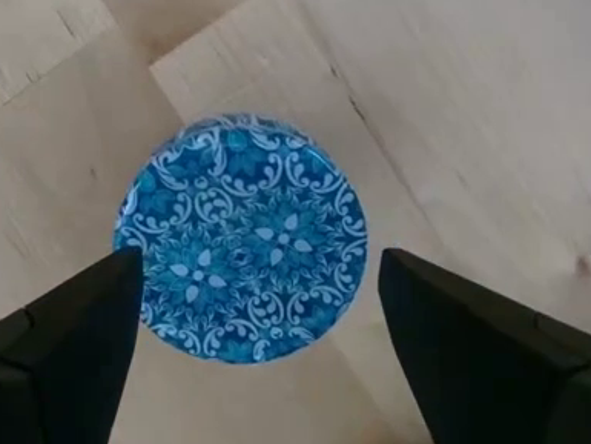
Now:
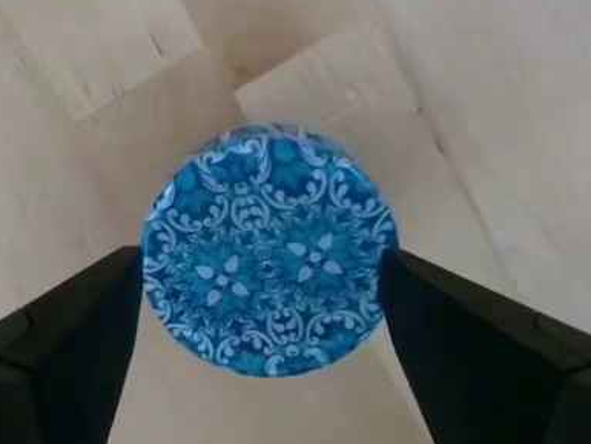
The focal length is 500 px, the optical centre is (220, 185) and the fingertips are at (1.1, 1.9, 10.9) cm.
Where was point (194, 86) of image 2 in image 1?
[108, 65]
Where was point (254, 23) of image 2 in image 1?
out of view
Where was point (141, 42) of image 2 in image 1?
[51, 25]
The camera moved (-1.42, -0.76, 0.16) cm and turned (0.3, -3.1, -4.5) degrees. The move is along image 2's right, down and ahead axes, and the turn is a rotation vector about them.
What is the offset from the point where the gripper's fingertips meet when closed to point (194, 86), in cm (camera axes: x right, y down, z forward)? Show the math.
Match in image 1: (108, 65)
Lens distortion: small
With the camera's turn undone = (108, 65) rotated by (-0.3, 3.1, 4.5) degrees = (146, 62)
Parallax in x = 146 - 194 = -48 px
Pixels from centre = 146 - 220 = -74 px
Depth = (focal length * move right - pixels from centre * move ahead) / parallax = (500 * (-1.42) - (-74) * 0.16) / (-48) = (-710 - (-11.84)) / (-48) = -698.16 / (-48) = 14.5 cm
Right of the camera = (x - centre x) * depth / focal length = (194 - 220) * 14.5 / 500 = -0.8 cm
Down from the camera = (y - centre y) * depth / focal length = (86 - 185) * 14.5 / 500 = -2.9 cm
Offset = (right, down, depth) - fingertips = (-0.8, -2.9, 14.5) - (1.1, 1.9, 10.9) = (-1.9, -4.8, 3.6) cm
Would the fingertips close on that exact spot? no
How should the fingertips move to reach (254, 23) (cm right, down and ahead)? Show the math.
Match in image 1: out of view, so can't triangulate
Depth by eye: about 14.0 cm
Right of the camera = (x - centre x) * depth / focal length = (254 - 220) * 14.0 / 500 = 1.0 cm
Down from the camera = (y - centre y) * depth / focal length = (23 - 185) * 14.0 / 500 = -4.5 cm
Offset = (right, down, depth) - fingertips = (1.0, -4.5, 14.0) - (1.1, 1.9, 10.9) = (-0.1, -6.4, 3.1) cm
Would the fingertips close on that exact spot? no
